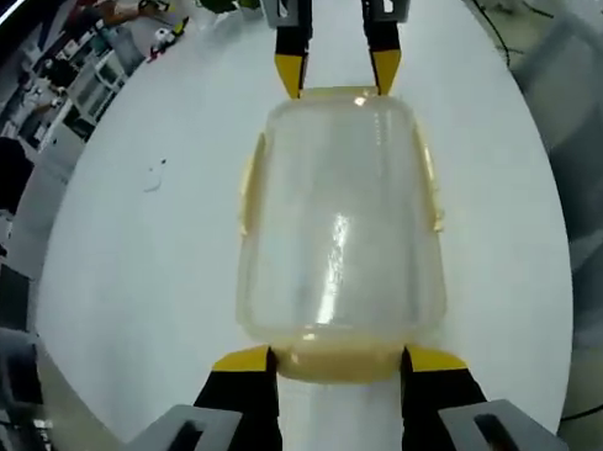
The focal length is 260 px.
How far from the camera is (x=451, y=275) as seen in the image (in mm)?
217

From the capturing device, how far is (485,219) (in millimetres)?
223

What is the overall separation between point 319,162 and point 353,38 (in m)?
0.419

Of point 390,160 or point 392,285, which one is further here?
point 390,160

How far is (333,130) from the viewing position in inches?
6.22

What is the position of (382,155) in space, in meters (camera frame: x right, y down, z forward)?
(0.047, -0.041, 0.146)

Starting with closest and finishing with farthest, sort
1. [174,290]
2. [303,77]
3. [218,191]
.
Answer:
[303,77]
[174,290]
[218,191]

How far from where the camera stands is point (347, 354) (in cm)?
10.3

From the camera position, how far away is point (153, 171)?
0.416 metres

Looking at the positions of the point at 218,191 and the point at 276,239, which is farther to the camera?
the point at 218,191

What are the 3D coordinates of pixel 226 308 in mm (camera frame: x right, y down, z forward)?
(-87, 92, 277)

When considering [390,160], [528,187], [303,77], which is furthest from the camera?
[528,187]

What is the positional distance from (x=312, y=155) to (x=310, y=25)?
10.0 centimetres

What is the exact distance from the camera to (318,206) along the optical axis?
14.1 centimetres

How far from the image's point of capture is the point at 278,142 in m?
0.160

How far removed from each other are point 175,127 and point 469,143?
498mm

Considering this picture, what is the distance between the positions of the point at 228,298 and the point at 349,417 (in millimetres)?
179

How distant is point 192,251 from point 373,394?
0.266 metres

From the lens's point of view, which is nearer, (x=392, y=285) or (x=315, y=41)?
(x=392, y=285)

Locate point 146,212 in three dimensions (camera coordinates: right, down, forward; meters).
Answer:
(-0.262, -0.021, 0.383)

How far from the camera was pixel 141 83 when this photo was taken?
2.220 feet

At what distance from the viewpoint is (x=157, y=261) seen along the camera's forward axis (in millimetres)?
336

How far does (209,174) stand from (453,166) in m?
0.323
